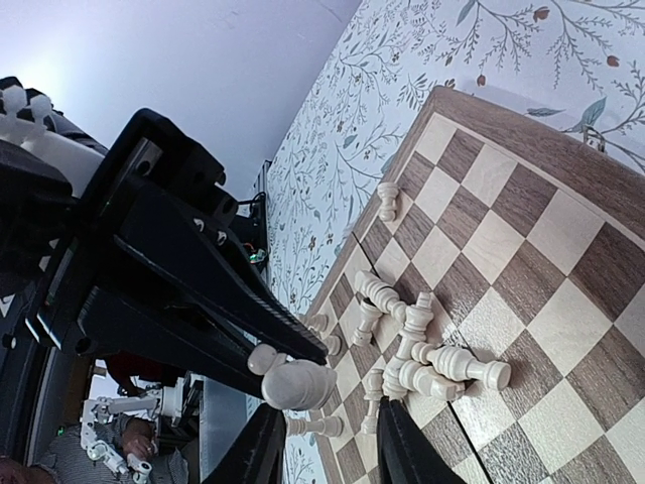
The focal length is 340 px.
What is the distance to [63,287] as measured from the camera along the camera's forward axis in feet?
0.317

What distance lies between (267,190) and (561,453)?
26.88 inches

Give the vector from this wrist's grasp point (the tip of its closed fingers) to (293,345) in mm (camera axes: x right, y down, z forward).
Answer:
(-11, -19, 11)

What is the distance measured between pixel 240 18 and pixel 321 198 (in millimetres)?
422

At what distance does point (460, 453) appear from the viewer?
0.141 m

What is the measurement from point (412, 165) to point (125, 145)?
0.196 m

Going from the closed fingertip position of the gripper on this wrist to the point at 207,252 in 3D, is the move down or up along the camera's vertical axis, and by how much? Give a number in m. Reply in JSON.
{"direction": "up", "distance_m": 0.048}

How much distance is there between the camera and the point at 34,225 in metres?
0.061

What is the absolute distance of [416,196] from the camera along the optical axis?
232mm

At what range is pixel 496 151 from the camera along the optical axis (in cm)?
17.6

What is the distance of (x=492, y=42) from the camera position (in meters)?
0.222

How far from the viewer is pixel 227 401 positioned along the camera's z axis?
1.988ft

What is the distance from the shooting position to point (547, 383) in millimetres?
116

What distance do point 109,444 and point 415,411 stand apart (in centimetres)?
101.9

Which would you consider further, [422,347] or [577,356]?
[422,347]

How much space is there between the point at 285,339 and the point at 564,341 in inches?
4.47

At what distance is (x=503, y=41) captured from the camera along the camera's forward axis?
8.32 inches

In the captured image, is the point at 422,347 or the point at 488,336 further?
the point at 422,347

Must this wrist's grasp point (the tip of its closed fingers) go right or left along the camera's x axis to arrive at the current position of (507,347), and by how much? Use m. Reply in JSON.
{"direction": "right", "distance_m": 0.084}

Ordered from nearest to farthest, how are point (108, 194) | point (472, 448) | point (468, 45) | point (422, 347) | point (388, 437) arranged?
1. point (388, 437)
2. point (108, 194)
3. point (472, 448)
4. point (422, 347)
5. point (468, 45)

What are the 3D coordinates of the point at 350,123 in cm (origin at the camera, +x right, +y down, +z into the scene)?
(3.4, -15.0, 42.6)

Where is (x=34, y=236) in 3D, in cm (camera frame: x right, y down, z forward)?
(-7.1, -0.1, 6.3)

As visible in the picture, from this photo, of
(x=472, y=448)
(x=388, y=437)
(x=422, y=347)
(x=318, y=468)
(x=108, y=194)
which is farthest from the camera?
(x=318, y=468)

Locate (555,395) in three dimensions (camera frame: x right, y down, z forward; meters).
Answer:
(0.096, 0.065, 0.110)

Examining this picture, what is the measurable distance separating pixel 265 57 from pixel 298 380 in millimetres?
681

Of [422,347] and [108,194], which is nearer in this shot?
[108,194]

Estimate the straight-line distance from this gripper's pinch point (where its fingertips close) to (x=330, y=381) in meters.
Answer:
0.012
